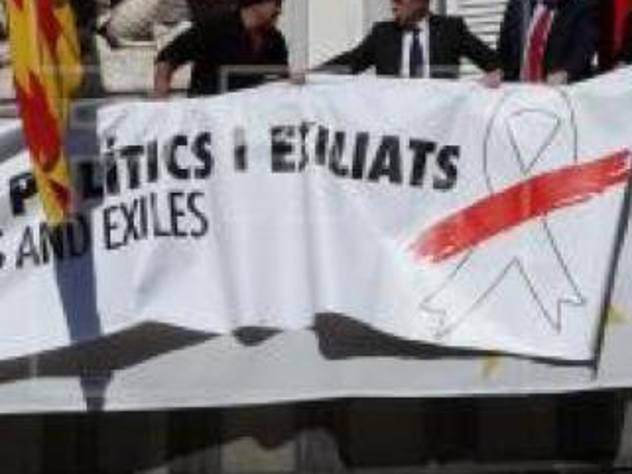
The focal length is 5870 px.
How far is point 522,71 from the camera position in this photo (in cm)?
3023

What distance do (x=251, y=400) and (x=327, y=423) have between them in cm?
46

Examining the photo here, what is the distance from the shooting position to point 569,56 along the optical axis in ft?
98.6

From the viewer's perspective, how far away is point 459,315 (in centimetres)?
2929

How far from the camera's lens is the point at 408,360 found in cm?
2941

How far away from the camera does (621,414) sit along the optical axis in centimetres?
2946

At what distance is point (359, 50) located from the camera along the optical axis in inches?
1192

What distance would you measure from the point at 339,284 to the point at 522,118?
124cm

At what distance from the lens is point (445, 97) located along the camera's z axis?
29565mm

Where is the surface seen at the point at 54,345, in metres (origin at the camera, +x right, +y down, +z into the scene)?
(-1.33, 0.55, 29.72)

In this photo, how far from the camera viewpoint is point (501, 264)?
96.2 feet

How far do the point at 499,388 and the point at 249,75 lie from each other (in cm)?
233

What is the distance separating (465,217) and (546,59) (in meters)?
1.15

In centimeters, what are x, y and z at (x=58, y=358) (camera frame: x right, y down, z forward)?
(-131, 62, 2978)

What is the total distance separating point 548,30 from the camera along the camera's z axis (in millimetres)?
30157

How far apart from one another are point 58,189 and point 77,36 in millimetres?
1945

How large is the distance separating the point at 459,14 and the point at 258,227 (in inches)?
80.5

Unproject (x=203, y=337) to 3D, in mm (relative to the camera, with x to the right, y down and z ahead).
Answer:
(-567, 507, 29650)
